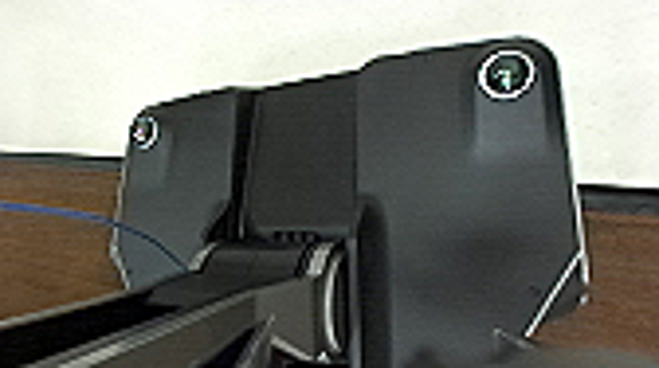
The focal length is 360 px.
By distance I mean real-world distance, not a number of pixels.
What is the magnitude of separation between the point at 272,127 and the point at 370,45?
340 mm

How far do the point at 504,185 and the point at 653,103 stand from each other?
0.394 metres

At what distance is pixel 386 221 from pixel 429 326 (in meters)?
0.122

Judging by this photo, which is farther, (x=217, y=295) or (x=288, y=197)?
(x=288, y=197)

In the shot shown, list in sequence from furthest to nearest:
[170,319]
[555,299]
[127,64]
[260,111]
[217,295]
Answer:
[127,64] > [260,111] > [555,299] > [217,295] > [170,319]

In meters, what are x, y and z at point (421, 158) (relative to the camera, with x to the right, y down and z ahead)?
(0.109, -0.030, 0.416)

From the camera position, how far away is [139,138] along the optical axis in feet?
1.886

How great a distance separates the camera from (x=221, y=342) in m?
0.234

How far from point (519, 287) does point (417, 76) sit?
0.263 metres

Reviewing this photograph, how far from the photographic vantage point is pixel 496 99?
0.397 metres

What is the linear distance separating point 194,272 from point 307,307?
12.3 centimetres

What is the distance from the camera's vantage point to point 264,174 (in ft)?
1.731

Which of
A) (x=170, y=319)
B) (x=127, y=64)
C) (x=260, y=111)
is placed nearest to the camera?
(x=170, y=319)

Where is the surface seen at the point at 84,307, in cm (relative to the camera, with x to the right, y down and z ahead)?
(-16.0, 8.2, 23.2)

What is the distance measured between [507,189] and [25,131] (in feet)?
4.645

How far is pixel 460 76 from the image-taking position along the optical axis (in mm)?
413

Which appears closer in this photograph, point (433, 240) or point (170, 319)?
point (170, 319)

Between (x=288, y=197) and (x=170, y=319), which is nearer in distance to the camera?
(x=170, y=319)

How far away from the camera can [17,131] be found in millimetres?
1164

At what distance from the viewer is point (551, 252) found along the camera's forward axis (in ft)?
1.179

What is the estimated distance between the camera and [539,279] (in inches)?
14.10

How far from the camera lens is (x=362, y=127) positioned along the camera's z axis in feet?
1.465

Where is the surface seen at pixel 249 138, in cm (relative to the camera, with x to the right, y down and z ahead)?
(-12.2, -6.9, 54.5)
